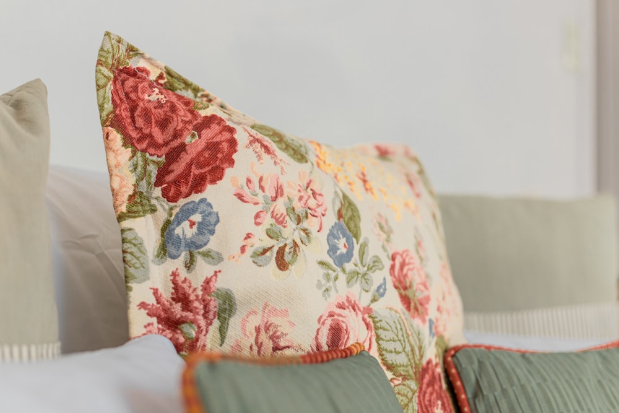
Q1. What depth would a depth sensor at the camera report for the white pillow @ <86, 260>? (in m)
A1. 1.46

